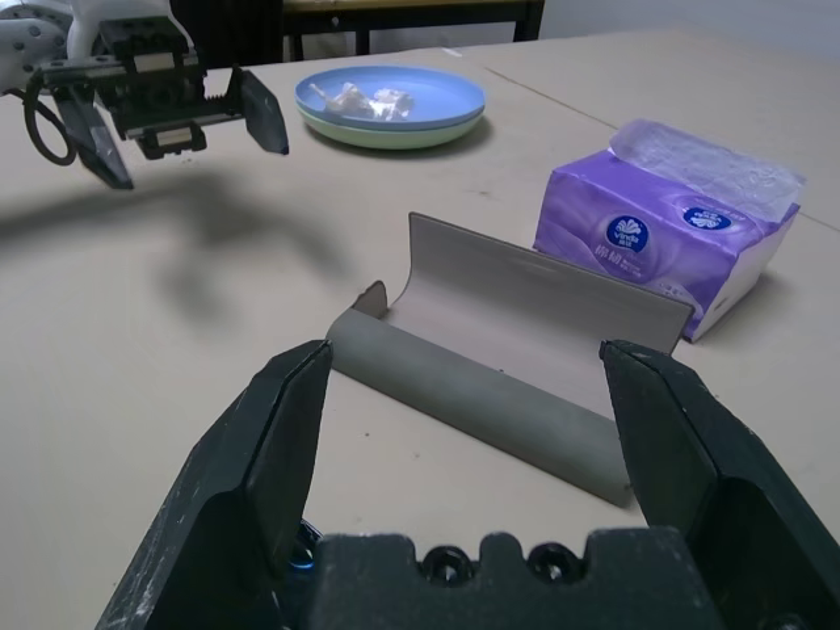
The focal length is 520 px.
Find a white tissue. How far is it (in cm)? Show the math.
Position in the image: (759, 189)
Endpoints: (618, 131), (794, 202)
Apparent size = √((794 - 618)² + (202 - 131)²) = 190 px
Physical size ≈ 10.6 cm
Distance = focal length × physical size / apparent size = 520 × 10.6 / 190 = 29.0 cm
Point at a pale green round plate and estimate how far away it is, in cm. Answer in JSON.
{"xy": [395, 141], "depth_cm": 46.2}
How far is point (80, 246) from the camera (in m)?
0.332
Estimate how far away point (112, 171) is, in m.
0.262
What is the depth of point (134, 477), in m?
0.208
